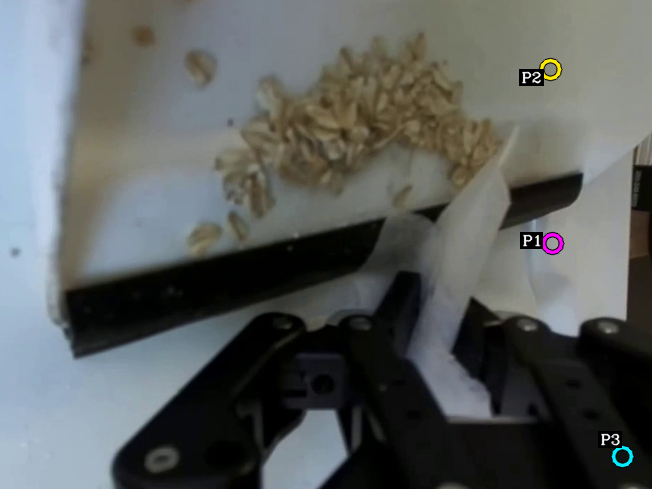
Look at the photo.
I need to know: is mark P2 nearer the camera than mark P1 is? yes
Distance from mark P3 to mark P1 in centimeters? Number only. 16.4
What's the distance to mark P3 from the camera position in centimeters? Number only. 7.6
